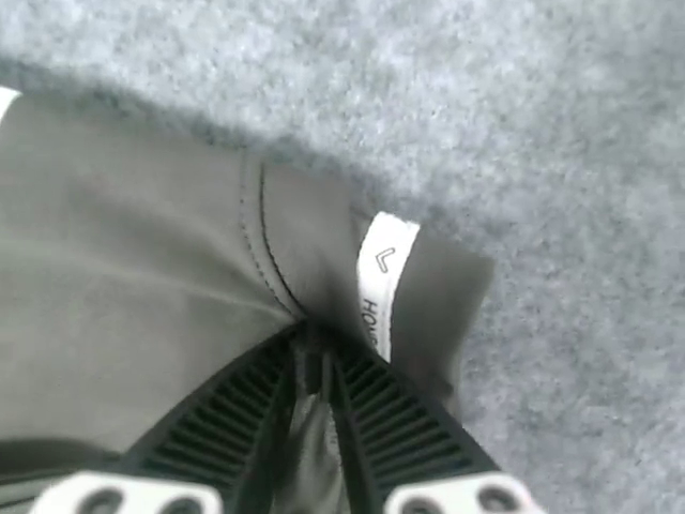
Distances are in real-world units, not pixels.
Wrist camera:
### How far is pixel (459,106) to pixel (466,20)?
Just about 1.7 centimeters.

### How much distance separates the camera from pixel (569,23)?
10.4 centimeters.

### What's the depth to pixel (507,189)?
Somewhere near 11.5 centimeters.

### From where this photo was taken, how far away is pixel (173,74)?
10.4 centimeters, roughly.

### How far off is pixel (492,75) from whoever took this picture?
10.7 centimeters or so.

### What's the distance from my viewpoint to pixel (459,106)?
I'd estimate 10.9 centimeters.

